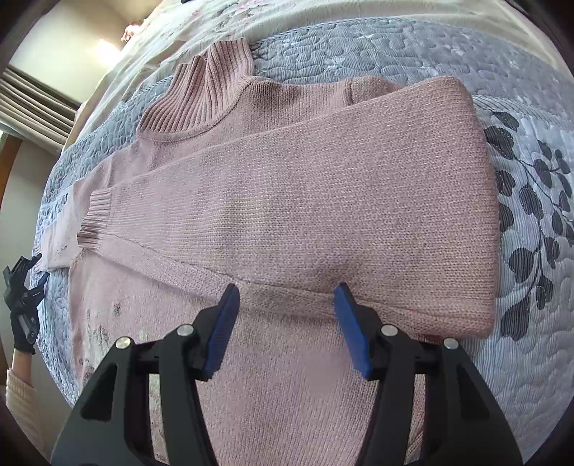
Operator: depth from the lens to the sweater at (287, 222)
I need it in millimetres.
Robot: roughly 140 mm
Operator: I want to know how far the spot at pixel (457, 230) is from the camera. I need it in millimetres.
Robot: roughly 89 mm
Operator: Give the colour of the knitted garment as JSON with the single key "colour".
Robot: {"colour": "pink"}
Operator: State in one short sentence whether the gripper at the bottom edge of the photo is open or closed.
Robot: The gripper is open.
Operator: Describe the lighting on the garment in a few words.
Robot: Soft, fairly even light
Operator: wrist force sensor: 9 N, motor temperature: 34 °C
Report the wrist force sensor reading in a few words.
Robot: 9 N
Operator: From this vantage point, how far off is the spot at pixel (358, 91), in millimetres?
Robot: roughly 134 mm
